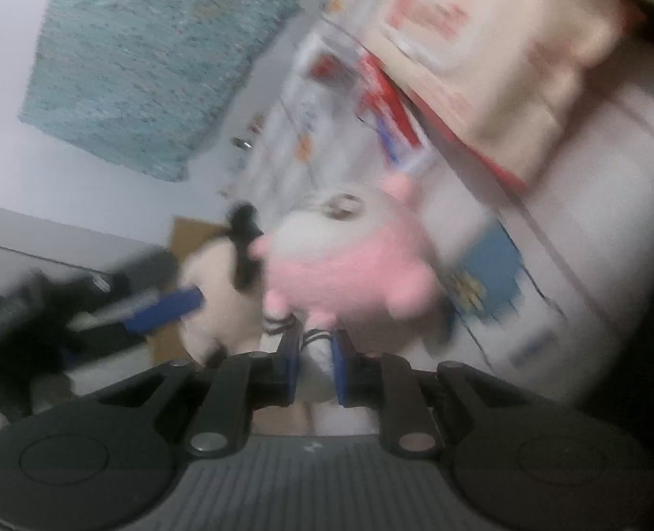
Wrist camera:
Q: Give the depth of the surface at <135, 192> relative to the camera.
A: 1689mm.
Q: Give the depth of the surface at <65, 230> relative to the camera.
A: 1344mm.
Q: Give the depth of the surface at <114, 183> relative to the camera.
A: 1641mm.
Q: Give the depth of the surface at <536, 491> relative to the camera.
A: 43mm.
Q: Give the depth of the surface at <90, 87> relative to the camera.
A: 1391mm.
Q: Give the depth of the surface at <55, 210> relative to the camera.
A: 1315mm.
